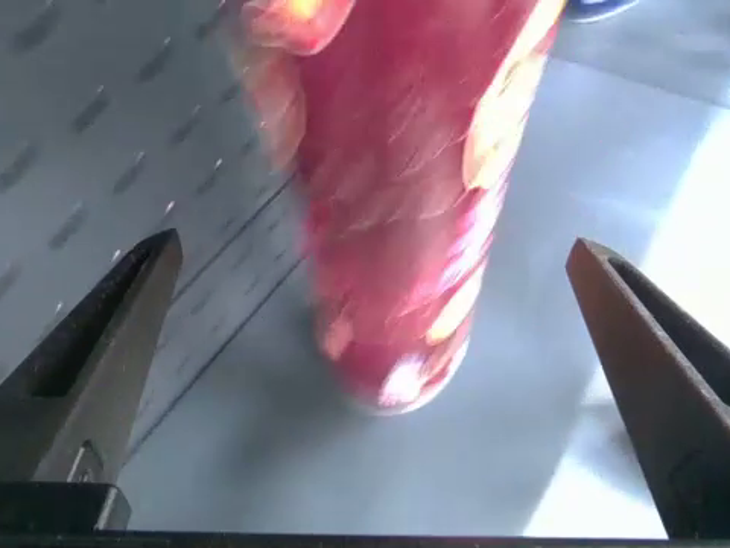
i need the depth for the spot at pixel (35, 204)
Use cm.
14.1

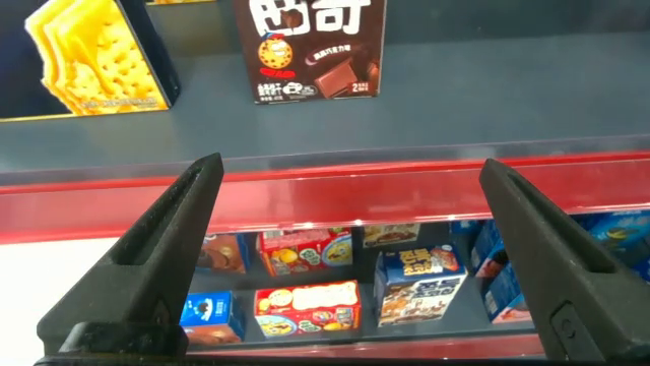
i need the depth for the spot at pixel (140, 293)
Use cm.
7.2

